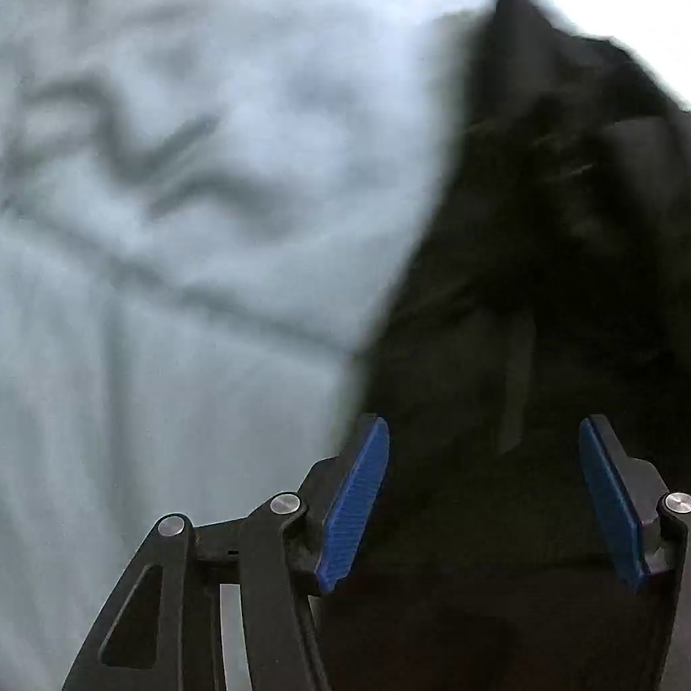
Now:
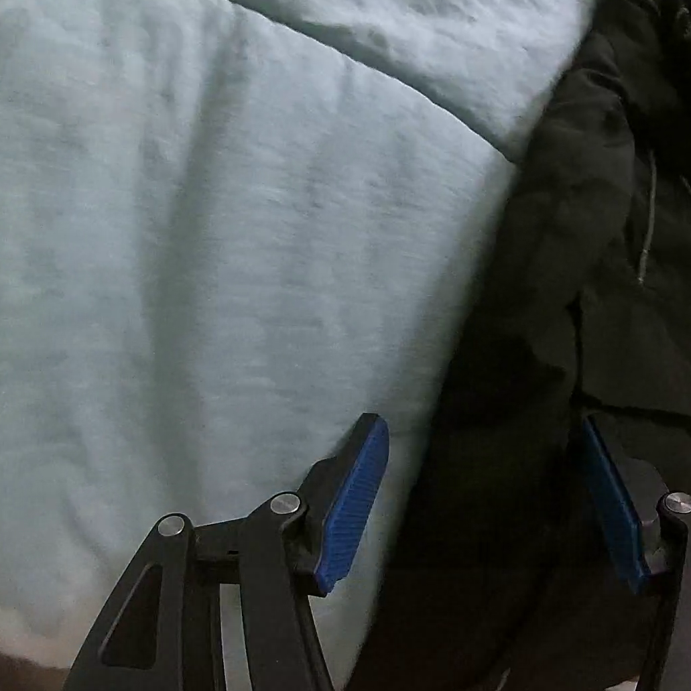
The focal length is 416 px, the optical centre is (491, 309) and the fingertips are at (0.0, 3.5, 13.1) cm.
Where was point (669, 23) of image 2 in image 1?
[529, 158]
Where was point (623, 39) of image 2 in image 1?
[474, 201]
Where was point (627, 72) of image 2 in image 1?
[481, 240]
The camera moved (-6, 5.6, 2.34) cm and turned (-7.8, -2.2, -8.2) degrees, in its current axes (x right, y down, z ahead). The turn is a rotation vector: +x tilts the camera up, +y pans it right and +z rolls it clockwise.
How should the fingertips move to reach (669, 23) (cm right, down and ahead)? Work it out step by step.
In image 1: (529, 158)
Lens distortion: too large to triangulate
Depth: about 18.8 cm
Right of the camera: about 10.6 cm
Down from the camera: about -17.1 cm
Offset = (right, down, depth) - fingertips = (10.6, -17.1, 18.8) - (0.0, 3.5, 13.1) = (10.6, -20.6, 5.7) cm
Is that point where the fingertips would close? no
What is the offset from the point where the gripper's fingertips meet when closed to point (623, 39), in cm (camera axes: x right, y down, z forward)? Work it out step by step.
In image 1: (474, 201)
Lens distortion: too large to triangulate
Depth: about 18.7 cm
Right of the camera: about 7.4 cm
Down from the camera: about -15.0 cm
Offset = (right, down, depth) - fingertips = (7.4, -15.0, 18.7) - (0.0, 3.5, 13.1) = (7.4, -18.5, 5.6) cm
Is that point where the fingertips would close? no
